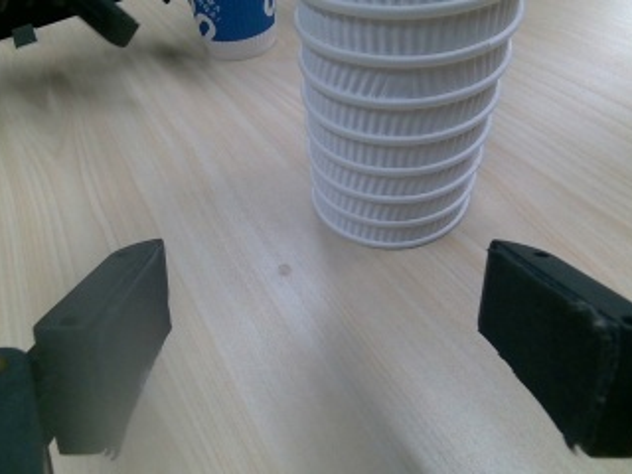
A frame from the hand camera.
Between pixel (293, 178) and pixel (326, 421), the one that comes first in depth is pixel (326, 421).
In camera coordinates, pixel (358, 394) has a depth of sixteen centimetres.
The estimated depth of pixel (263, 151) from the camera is twenty-six centimetres.
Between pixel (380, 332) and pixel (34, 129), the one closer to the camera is pixel (380, 332).
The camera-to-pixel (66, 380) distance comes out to six centimetres.
